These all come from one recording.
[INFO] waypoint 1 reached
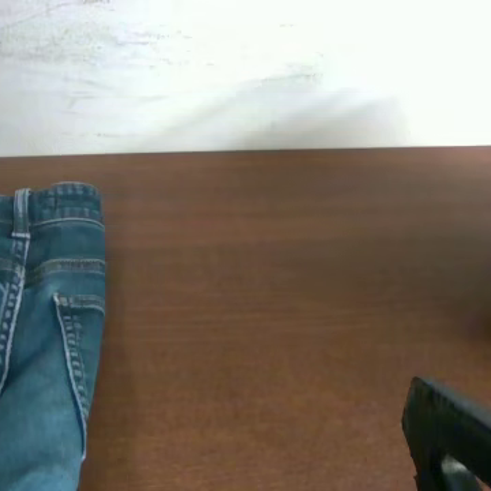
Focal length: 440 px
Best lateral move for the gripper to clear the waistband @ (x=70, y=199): right.
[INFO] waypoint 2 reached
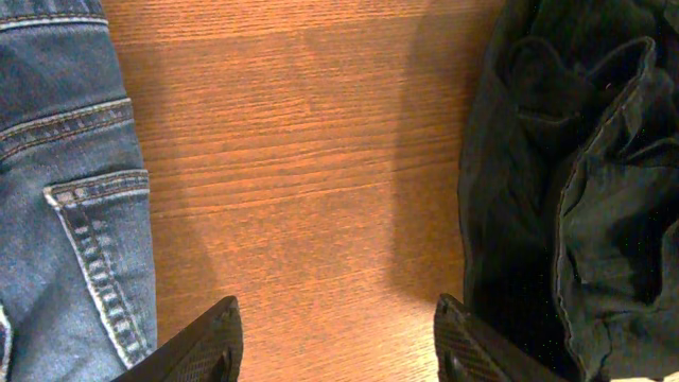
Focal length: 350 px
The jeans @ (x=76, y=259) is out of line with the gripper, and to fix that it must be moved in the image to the right.
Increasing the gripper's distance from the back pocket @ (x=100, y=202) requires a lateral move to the right.
